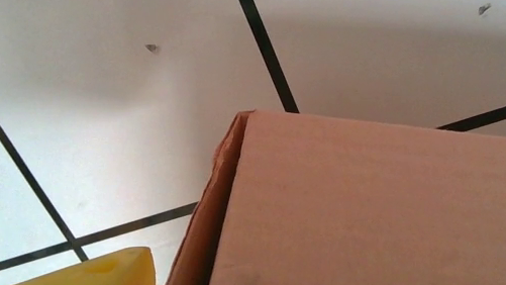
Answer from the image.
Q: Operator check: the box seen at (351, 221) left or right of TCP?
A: right
